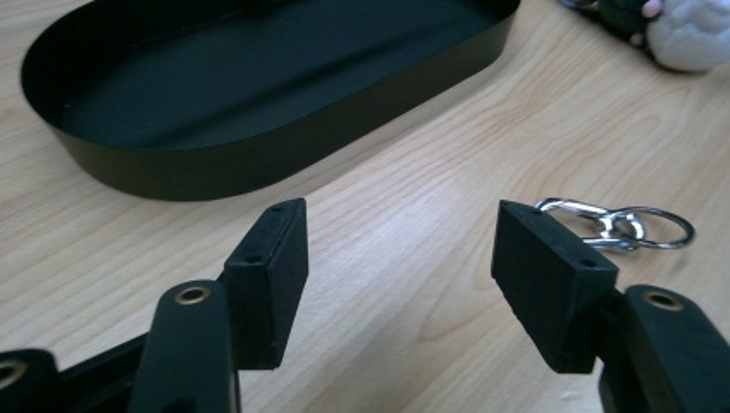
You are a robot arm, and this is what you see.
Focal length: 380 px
What is the distance between the camera and the surface at x=396, y=181, in mm?
175 mm

What's the camera's distance to the surface at x=548, y=222, in mm?
86 mm

Depth to the surface at x=310, y=367, please. [mm]
123 mm

